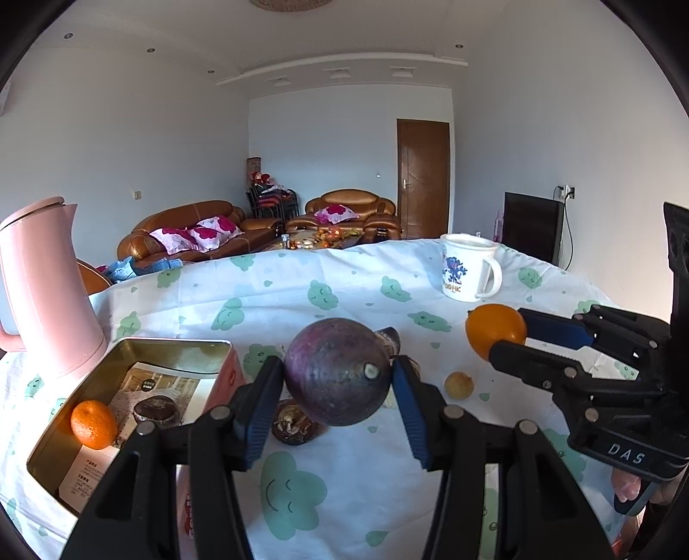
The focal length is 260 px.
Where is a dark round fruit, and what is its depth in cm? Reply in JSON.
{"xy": [338, 374], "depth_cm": 9.9}
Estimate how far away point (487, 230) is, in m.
2.791
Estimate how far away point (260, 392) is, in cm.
8.8
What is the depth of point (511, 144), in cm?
192.8
